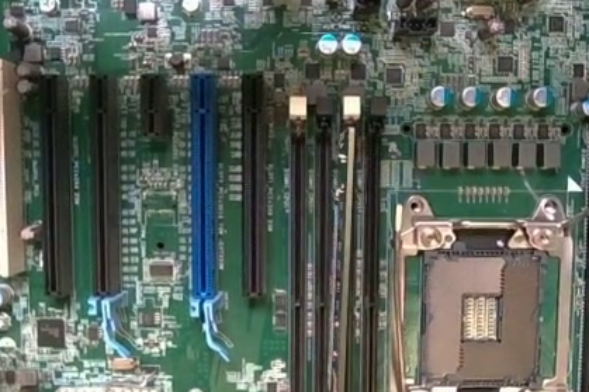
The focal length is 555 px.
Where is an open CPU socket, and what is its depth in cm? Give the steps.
Pixel: (487, 316)
Edge pixels: (392, 313), (571, 316)
Apparent span = √((571 − 392)² + (316 − 313)²) = 179 px
True span ≈ 7.7 cm
Distance = focal length × true span ÷ apparent span = 555 × 7.7 ÷ 179 = 23.9 cm
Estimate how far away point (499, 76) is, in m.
0.230
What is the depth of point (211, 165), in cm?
22.5
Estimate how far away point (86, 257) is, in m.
0.235
